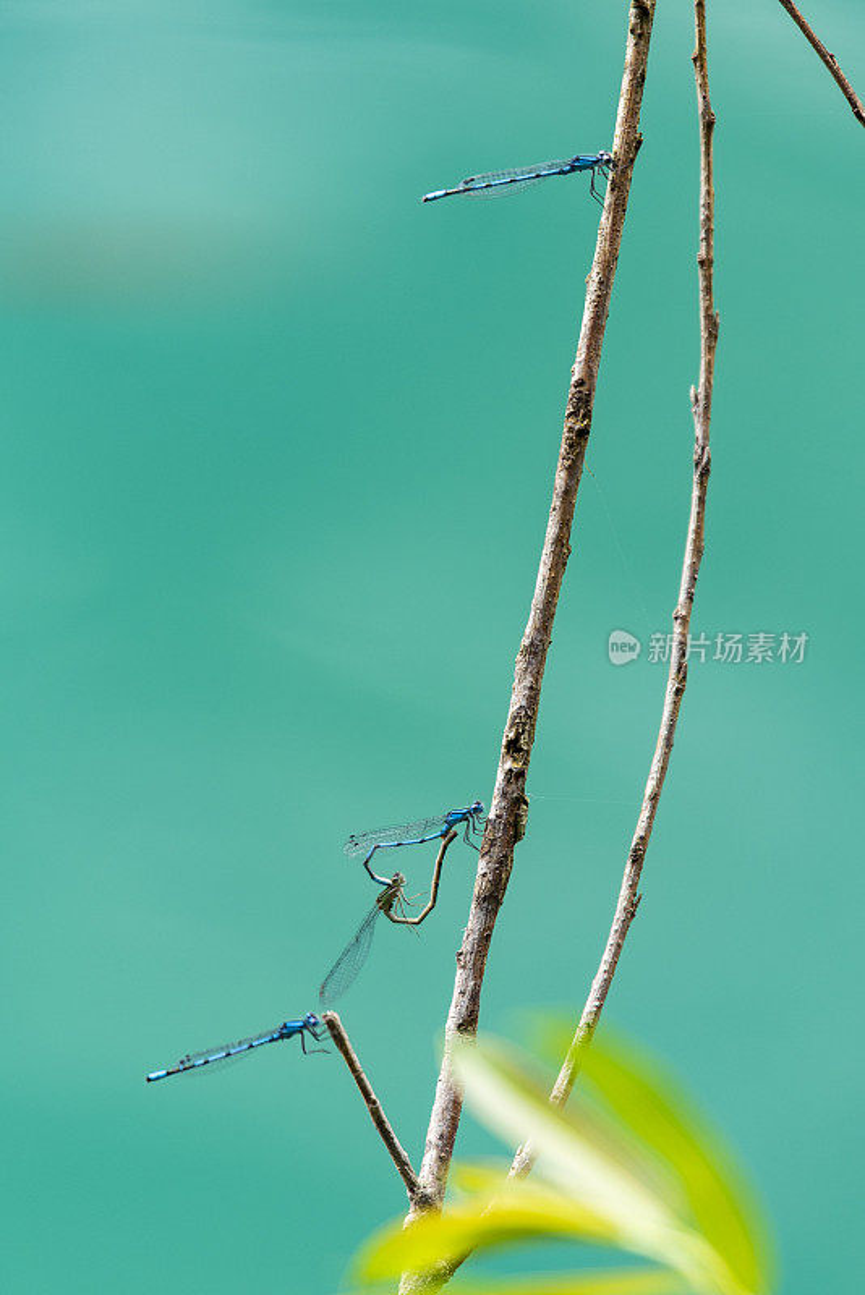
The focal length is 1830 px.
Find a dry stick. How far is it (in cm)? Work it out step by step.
Location: (374, 1108)
Edges: (328, 1012), (421, 1203)
Apparent size = √((421 − 328)² + (1203 − 1012)²) = 212 px
Physical size ≈ 3.6 cm
Distance from the camera = focal length × physical size / apparent size = 1830 × 3.6 / 212 = 31.1 cm
